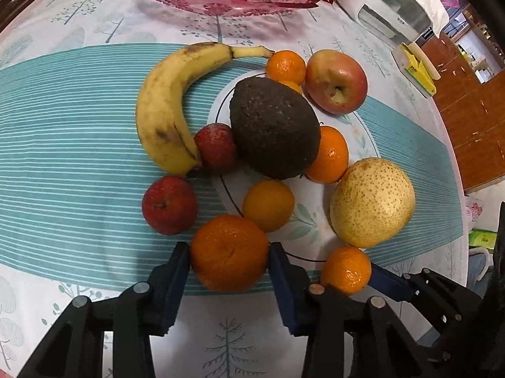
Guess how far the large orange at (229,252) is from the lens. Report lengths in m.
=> Looks like 0.104 metres.
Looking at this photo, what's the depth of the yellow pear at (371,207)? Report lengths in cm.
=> Roughly 10.9 centimetres from the viewpoint.
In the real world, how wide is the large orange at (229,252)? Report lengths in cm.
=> It's about 4.2 centimetres across.
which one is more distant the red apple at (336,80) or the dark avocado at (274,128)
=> The red apple is the more distant one.
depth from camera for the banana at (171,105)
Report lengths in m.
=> I'd estimate 0.125 metres.
